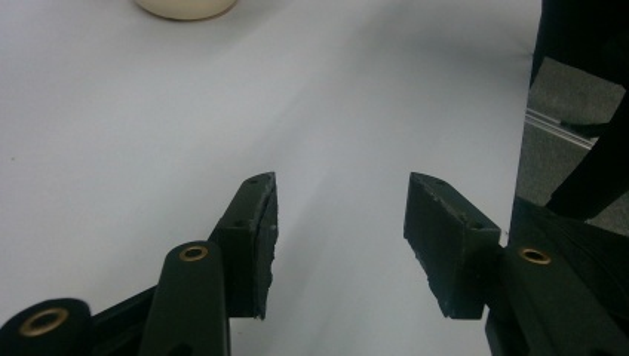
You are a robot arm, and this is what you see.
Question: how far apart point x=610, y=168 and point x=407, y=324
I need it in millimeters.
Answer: About 357 millimeters apart.

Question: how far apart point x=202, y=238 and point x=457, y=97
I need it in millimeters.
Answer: About 241 millimeters apart.

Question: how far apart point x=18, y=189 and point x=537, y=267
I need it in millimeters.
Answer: About 254 millimeters apart.

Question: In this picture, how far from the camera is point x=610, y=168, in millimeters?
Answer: About 367 millimeters.

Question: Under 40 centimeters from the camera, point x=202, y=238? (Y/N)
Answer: Y

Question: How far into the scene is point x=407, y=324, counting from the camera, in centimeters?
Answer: Roughly 17.7 centimeters.

